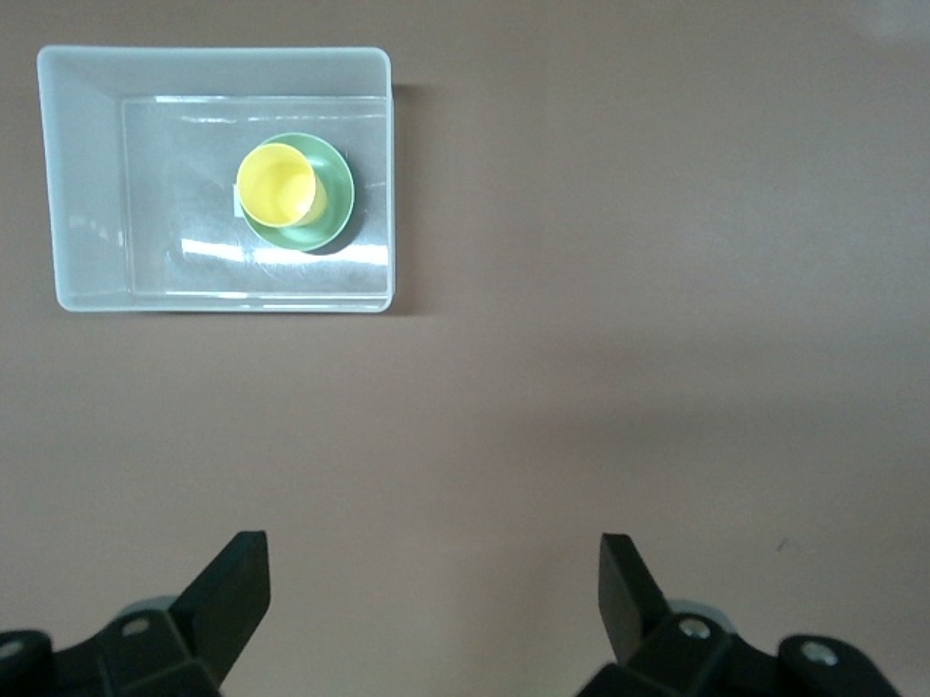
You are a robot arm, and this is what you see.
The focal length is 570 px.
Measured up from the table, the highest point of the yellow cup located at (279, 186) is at 87 millimeters.
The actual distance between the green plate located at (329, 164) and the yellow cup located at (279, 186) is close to 55 millimeters.
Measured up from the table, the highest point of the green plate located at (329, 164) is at 58 millimeters.
